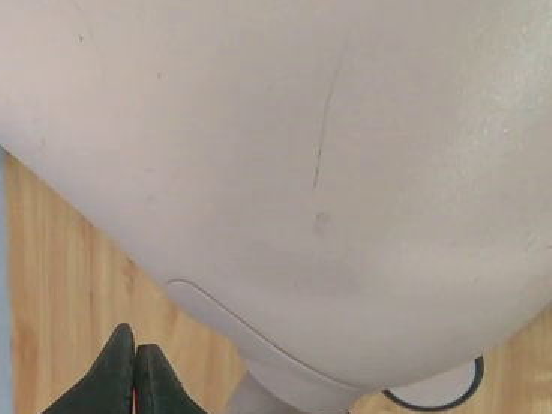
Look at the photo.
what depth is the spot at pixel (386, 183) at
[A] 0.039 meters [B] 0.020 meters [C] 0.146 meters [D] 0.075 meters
[C] 0.146 meters

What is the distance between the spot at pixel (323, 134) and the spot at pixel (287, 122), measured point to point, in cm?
0.9 centimeters.

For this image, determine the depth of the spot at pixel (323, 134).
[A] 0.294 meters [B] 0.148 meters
[B] 0.148 meters

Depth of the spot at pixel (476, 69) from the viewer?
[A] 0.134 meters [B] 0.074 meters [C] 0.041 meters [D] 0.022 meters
[A] 0.134 meters

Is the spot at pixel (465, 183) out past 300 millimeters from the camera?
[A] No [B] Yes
[A] No

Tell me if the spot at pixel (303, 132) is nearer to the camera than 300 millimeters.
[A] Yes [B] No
[A] Yes

